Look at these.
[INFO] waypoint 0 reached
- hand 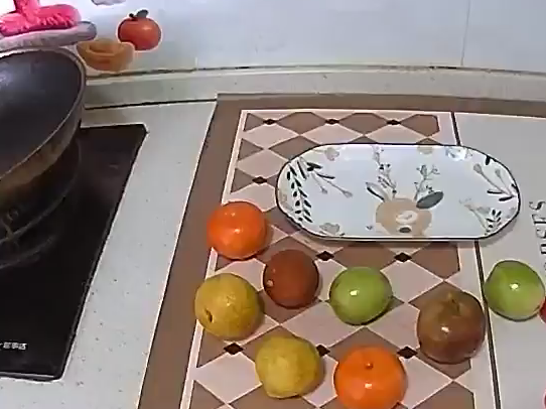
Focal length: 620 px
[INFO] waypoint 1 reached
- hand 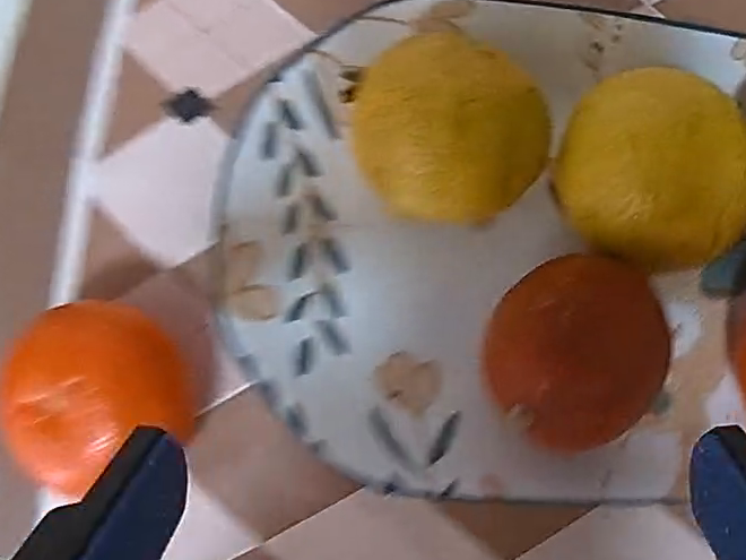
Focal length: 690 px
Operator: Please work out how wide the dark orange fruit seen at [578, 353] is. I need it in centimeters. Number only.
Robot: 5.3
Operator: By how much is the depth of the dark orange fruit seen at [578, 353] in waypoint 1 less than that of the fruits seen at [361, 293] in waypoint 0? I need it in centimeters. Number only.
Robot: 40.1
